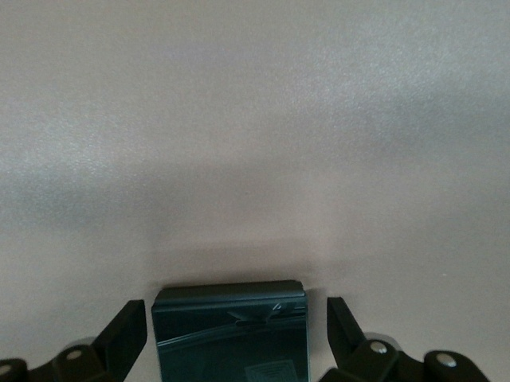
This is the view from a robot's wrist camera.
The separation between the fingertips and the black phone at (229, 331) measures 0.025m.
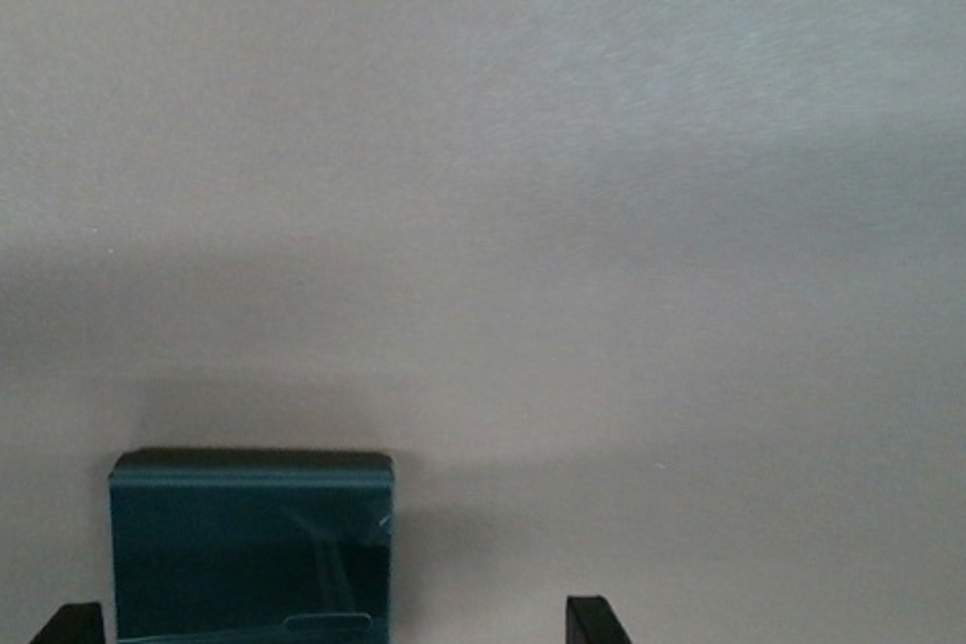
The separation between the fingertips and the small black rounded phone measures 0.040m.
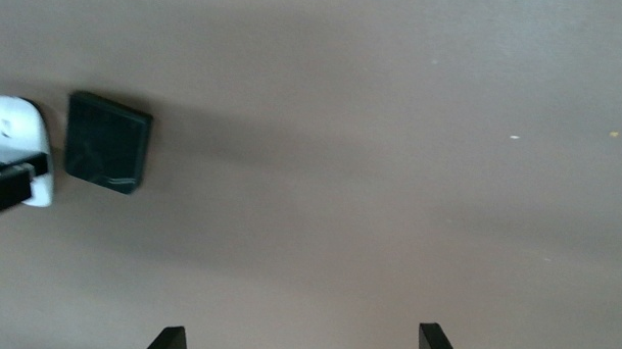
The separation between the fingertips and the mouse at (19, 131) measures 0.371m.
